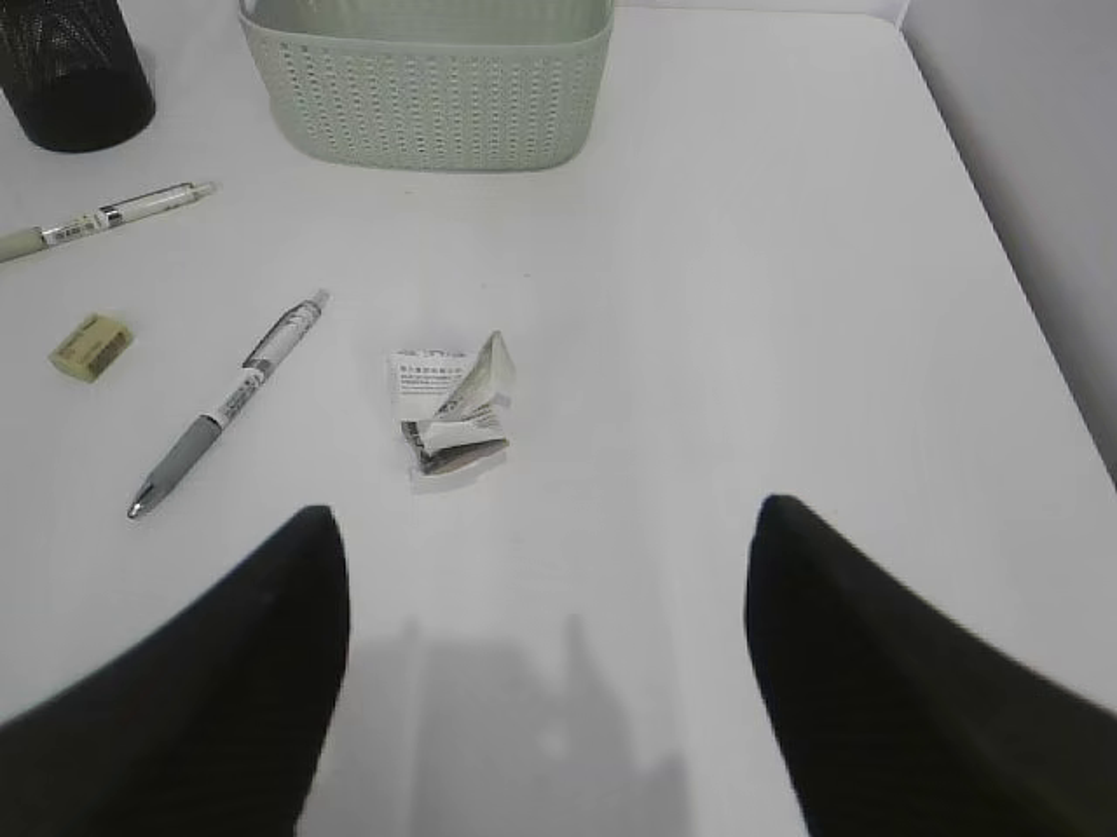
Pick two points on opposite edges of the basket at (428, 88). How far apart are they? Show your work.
True size: about 18.8 cm
Opposite edges: (266, 86), (599, 86)
Size in the image = 599 - 266 = 333 px
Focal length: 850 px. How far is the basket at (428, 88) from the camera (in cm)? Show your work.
Depth = focal length * true size / size in the image = 850 * 18.8 / 333 = 48.0 cm
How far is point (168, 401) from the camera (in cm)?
41.2
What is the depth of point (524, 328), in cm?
44.9
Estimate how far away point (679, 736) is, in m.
0.33
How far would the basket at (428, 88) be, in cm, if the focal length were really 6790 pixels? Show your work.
Depth = focal length * true size / size in the image = 6790 * 18.8 / 333 = 383.3 cm
